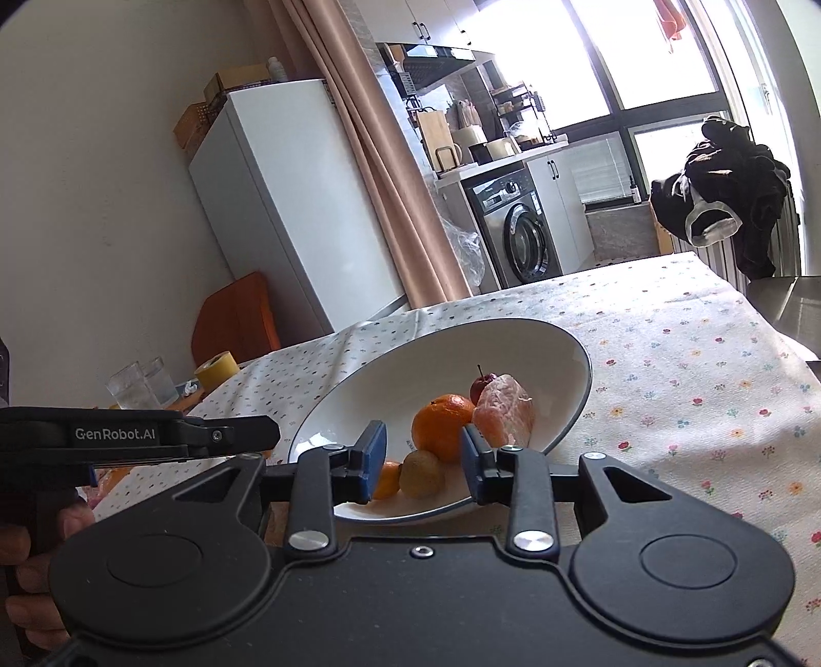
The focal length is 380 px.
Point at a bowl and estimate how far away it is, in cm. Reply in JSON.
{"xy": [513, 344], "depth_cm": 28.9}
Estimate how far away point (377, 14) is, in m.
1.41
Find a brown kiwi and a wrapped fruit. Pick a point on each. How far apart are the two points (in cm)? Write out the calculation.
Brown kiwi: at (422, 473), depth: about 20.1 cm
Wrapped fruit: at (506, 411), depth: about 20.2 cm
Gap across the image: about 5.7 cm
Depth gap = 20.2 - 20.1 = 0.1 cm
Distance = sqrt(gap across the image^2 + depth gap^2) = sqrt(5.7^2 + 0.1^2) = 5.7 cm
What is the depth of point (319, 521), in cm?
6.2
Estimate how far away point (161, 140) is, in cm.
115.2
